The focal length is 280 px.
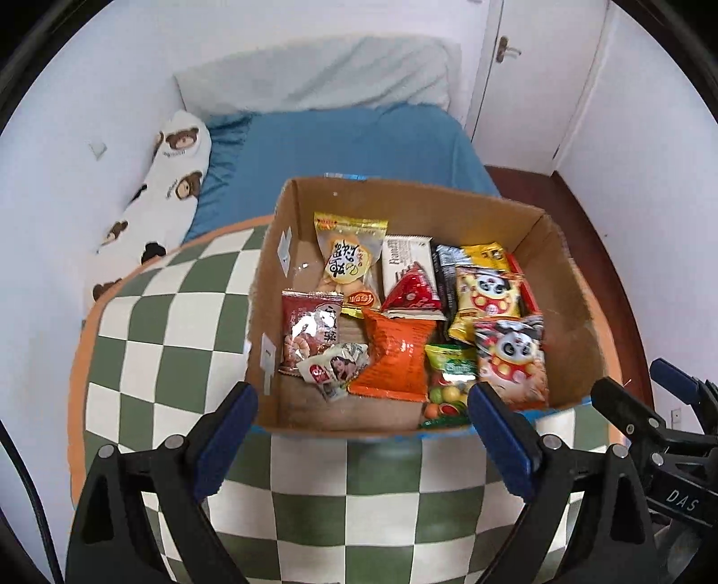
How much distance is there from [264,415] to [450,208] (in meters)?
0.297

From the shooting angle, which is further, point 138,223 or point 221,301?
point 138,223

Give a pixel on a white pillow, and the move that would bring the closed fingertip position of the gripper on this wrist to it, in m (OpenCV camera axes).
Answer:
(323, 77), offset (-0.193, -1.194, 0.916)

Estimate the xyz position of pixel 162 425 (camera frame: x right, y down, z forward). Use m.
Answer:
(-0.234, 0.143, 0.238)

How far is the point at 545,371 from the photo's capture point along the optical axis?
0.284 meters

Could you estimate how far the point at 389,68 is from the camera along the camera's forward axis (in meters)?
1.024

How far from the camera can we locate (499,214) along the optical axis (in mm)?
306

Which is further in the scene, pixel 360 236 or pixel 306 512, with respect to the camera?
pixel 360 236

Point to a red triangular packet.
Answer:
(413, 292)

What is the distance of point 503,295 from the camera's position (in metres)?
0.265

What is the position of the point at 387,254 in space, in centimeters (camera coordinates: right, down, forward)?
(3.1, -5.9, 32.1)

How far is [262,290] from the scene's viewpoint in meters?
0.222

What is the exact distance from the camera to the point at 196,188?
0.900 metres

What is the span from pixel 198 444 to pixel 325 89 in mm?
1567

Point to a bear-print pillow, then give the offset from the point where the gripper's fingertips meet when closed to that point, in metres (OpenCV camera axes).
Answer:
[166,189], offset (-0.785, -0.496, 0.704)

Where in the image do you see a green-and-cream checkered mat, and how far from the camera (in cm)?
(179,315), 29.5 cm

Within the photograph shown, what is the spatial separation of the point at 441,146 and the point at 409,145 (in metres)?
0.141

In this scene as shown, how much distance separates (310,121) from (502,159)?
1.410 metres

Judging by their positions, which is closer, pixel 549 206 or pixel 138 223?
pixel 138 223

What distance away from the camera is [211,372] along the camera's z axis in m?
0.268

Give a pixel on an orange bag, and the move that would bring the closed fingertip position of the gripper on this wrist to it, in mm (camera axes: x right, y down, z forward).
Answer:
(397,355), offset (35, 14, 125)

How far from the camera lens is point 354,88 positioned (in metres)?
1.121

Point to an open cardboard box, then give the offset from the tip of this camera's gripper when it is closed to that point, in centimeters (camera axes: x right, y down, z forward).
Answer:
(565, 288), offset (25.0, -5.4, 13.8)
